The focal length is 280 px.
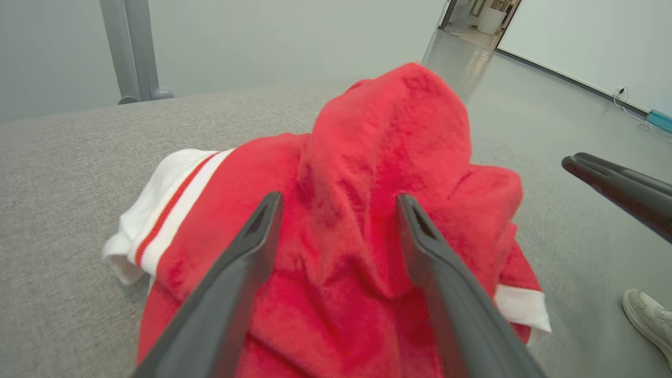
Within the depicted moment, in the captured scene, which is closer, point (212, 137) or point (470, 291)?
point (470, 291)

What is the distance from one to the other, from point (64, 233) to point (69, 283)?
36 millimetres

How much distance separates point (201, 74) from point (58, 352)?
0.621 m

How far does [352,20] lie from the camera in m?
0.796

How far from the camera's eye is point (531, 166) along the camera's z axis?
41.2 centimetres

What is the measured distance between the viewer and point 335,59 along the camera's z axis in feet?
2.781

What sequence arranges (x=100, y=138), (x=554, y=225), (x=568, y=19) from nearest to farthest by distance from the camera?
(x=100, y=138) → (x=554, y=225) → (x=568, y=19)

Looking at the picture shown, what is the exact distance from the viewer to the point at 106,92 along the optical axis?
496 mm

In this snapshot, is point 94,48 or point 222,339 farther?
point 94,48

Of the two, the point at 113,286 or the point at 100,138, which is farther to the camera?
the point at 100,138

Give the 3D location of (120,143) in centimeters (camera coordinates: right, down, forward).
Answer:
(-18.1, -3.8, 22.6)

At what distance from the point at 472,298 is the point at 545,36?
4081 mm

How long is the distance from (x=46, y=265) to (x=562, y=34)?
4.134 meters

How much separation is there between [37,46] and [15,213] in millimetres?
430

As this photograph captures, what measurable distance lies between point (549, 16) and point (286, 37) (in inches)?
138.87

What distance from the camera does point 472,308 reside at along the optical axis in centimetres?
6.5

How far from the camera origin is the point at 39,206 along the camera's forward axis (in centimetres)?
16.1

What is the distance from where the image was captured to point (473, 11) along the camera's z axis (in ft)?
11.825

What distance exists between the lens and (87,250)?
5.89 inches

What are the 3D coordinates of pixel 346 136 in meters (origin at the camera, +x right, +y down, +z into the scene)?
(0.004, -0.020, 0.107)

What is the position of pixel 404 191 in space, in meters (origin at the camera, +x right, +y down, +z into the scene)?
(0.027, 0.001, 0.110)

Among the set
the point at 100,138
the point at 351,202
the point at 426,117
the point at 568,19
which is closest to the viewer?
the point at 351,202

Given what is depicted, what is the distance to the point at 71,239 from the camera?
152 millimetres
